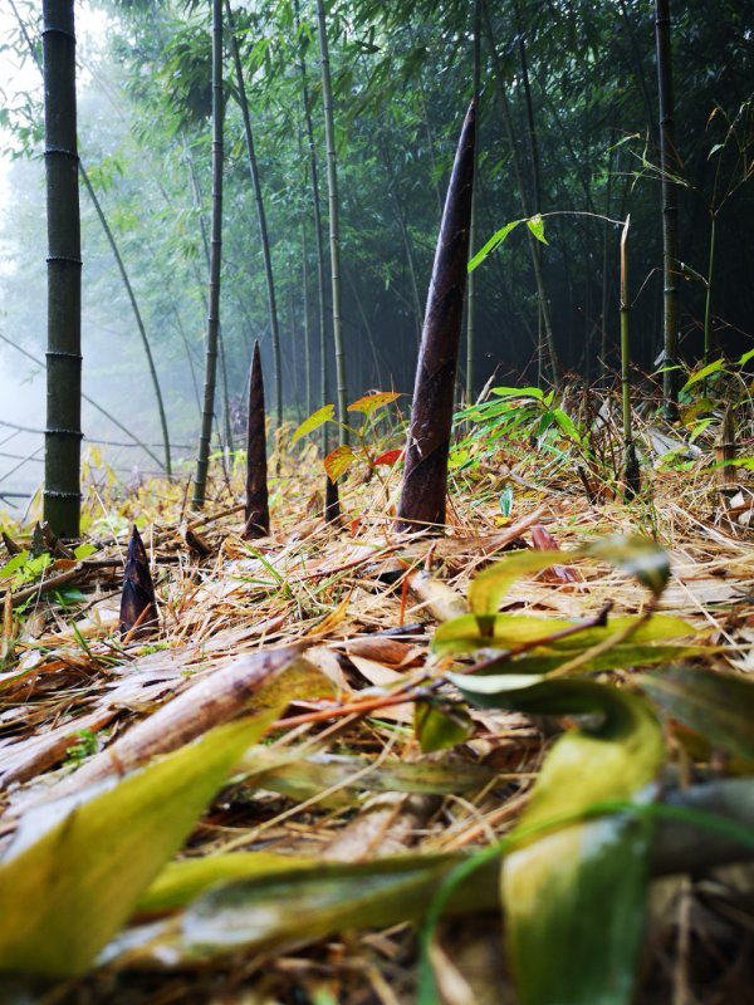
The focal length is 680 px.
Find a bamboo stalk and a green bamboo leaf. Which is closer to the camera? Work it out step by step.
Bamboo stalk: pixel (626, 377), depth ≈ 79.4 cm
Green bamboo leaf: pixel (299, 907), depth ≈ 24.5 cm
Comparison: 24.5 < 79.4
Closer to the camera: green bamboo leaf
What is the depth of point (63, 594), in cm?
82.7
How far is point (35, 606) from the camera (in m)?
0.78
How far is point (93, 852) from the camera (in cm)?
26.6
